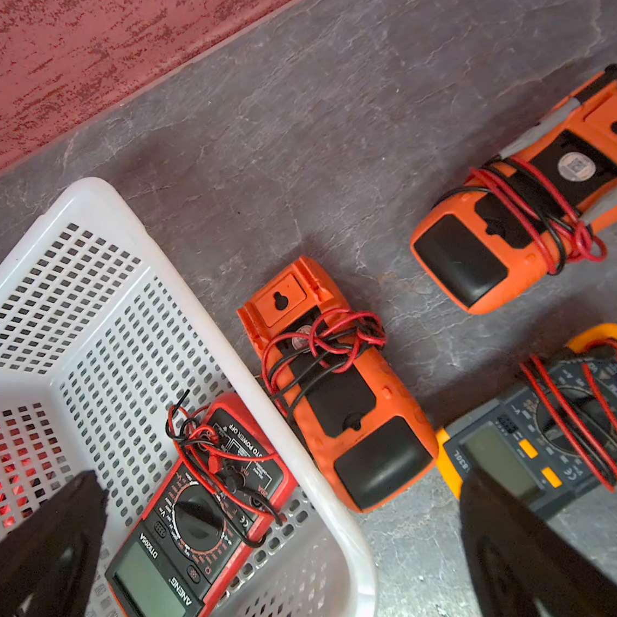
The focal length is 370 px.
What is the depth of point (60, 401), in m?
0.40
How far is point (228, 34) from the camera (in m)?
0.42
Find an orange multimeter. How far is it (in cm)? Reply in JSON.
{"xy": [356, 417], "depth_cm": 24.7}
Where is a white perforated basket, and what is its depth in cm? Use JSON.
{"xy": [83, 337], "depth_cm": 39.5}
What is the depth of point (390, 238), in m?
0.31
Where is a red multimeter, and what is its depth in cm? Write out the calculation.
Position in the image: (185, 551)
Edges: (158, 491), (252, 550)
Span in pixels = √((252 − 158)² + (550 − 491)²) = 111 px
True span ≈ 8.7 cm
Distance = focal length × true span / span in pixels = 370 × 8.7 / 111 = 29.0 cm
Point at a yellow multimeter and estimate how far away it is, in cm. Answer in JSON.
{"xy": [596, 407], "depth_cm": 21.3}
